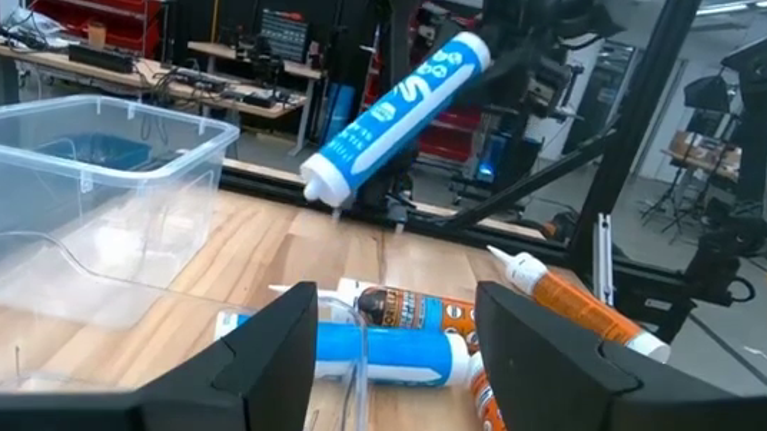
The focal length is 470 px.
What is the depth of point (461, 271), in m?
0.69
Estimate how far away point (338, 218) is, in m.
0.77
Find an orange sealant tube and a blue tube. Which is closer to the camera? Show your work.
Orange sealant tube: pixel (551, 291), depth ≈ 60.7 cm
Blue tube: pixel (384, 129), depth ≈ 40.6 cm
Compare the depths: 40.6 < 60.7
Closer to the camera: blue tube
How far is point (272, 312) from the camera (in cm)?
8.7
